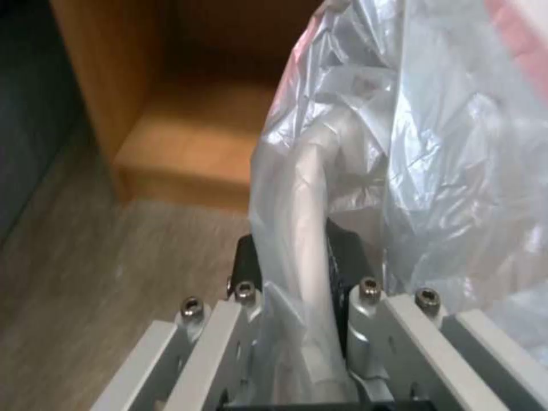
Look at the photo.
how much farther the spot at pixel (179, 166) is than the spot at pixel (351, 38):
25 cm.
the spot at pixel (193, 48) depth estimate:
56 cm.
camera-to-spot at pixel (347, 75) distance:
14 cm.
estimated depth of the spot at pixel (247, 65):
55 cm.
sensor-to-spot at pixel (185, 153) distance:
41 cm.
spatial distance the spot at pixel (351, 38) to the spot at pixel (247, 65):
44 cm.
direct distance the spot at pixel (185, 153)–the spot at pixel (163, 116):
8 cm.
